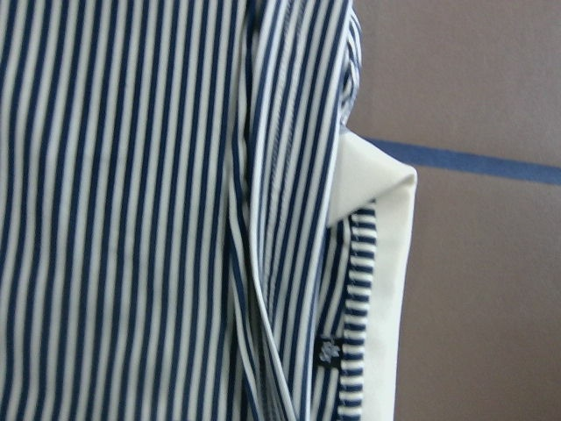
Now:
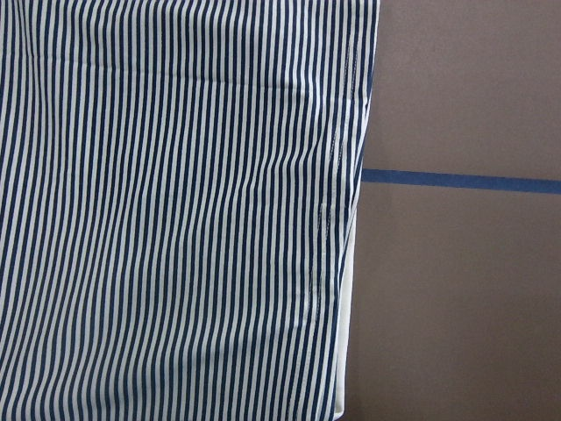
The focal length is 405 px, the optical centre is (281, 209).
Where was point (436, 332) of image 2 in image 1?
[506, 404]
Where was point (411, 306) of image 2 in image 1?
[479, 370]
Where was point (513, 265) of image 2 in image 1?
out of view
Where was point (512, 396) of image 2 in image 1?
out of view
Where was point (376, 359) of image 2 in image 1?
out of view
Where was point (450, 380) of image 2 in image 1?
out of view
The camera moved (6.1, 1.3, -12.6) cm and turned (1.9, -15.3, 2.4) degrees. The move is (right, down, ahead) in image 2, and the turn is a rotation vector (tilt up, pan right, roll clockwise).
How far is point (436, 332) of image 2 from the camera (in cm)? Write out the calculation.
In image 1: (506, 404)
Lens distortion: small
With the camera's turn undone = (506, 404) rotated by (-1.9, 15.3, -2.4) degrees = (695, 453)
Disparity in x = 695 - 436 = 259 px
Pixels from centre = 695 - 281 = 414 px
Depth = (focal length * move right - pixels from centre * move ahead) / disparity = (405 * 6.1 - 414 * (-12.6)) / 259 = (2470.5 - (-5216.4)) / 259 = 7686.9 / 259 = 29.7 cm
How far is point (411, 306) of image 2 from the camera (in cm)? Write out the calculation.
In image 1: (479, 370)
Lens distortion: small
With the camera's turn undone = (479, 370) rotated by (-1.9, 15.3, -2.4) degrees = (651, 407)
Disparity in x = 651 - 411 = 240 px
Pixels from centre = 651 - 281 = 370 px
Depth = (focal length * move right - pixels from centre * move ahead) / disparity = (405 * 6.1 - 370 * (-12.6)) / 240 = (2470.5 - (-4662)) / 240 = 7132.5 / 240 = 29.7 cm
